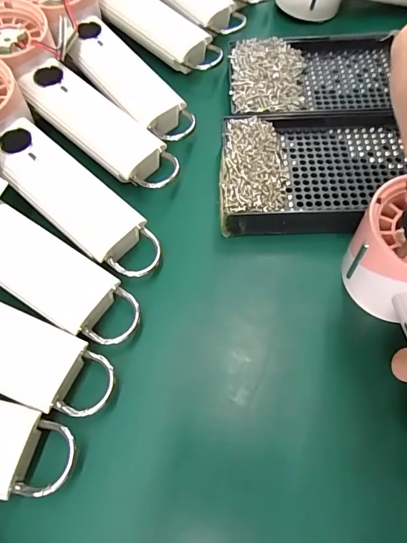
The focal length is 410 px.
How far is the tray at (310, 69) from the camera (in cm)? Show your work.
Edge pixels: (229, 77), (389, 73)
Real size ≈ 12.4 cm
Apparent size = √((389 − 229)² + (77 − 73)²) = 160 px
Depth = focal length × real size / apparent size = 410 × 12.4 / 160 = 31.8 cm
